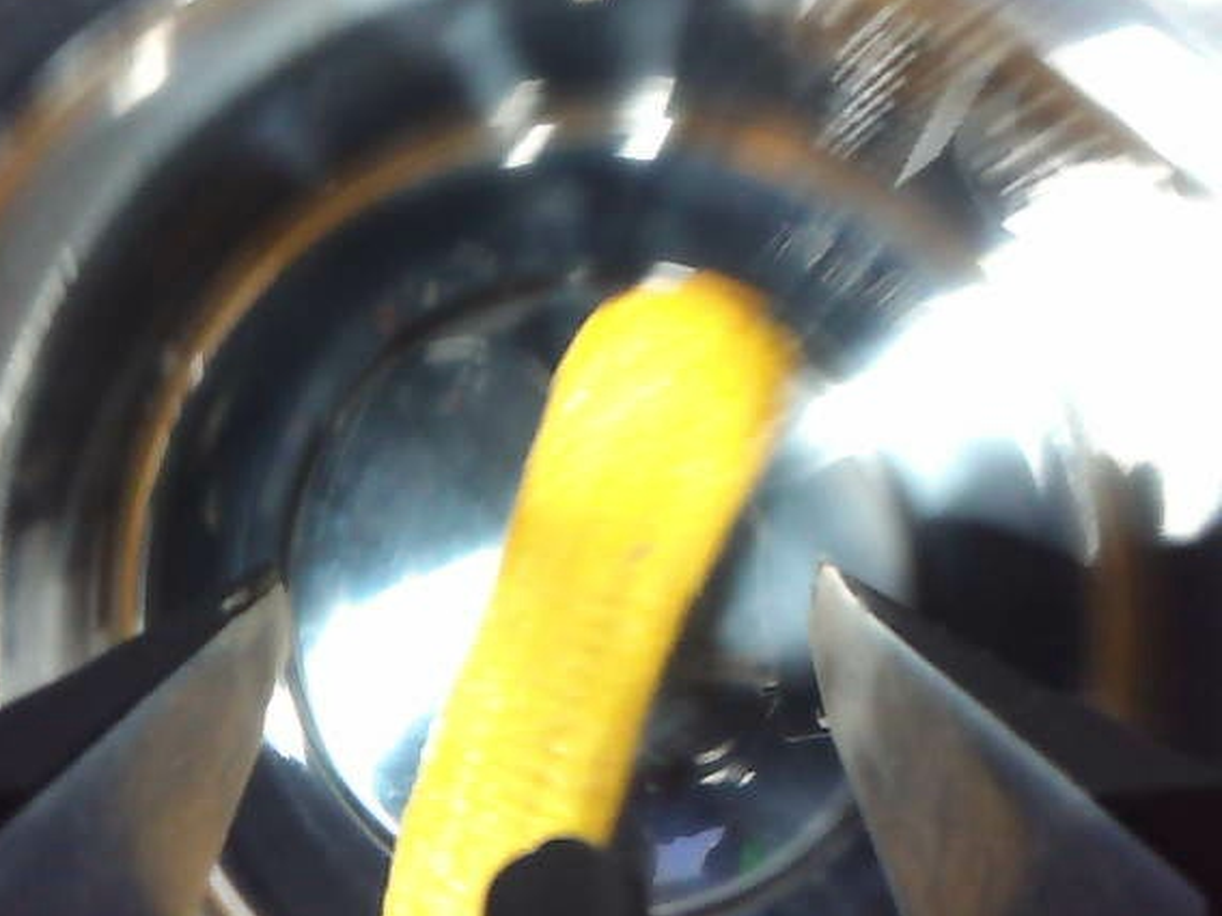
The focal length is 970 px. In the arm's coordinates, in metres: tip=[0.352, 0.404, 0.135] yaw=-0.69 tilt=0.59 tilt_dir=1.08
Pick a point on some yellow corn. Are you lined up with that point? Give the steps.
Yellow corn: pixel (608, 535)
Spot straight below the gripper: (565, 589)
Gap right in the picture ≈ 0.007 m
Gap up in the picture ≈ 0.009 m
Picture right, in the arm's axes = (cos(yaw), sin(yaw)) = (cos(-0.69), sin(-0.69)) = (0.771, -0.637)
Picture up, in the arm's axes = (-sin(yaw), cos(yaw)) = (0.637, 0.771)
Move = gap right × picture right + gap up × picture up = 0.007 × (0.771, -0.637) + 0.009 × (0.637, 0.771) = (0.011, 0.002) m
Goal = tip + move = (0.352, 0.404) + (0.011, 0.002) = (0.363, 0.406) m
Distance to move = √(0.011² + 0.002²) = 0.011 m
Lined up (within 0.02 m)? 0.011 < 0.02, so yes
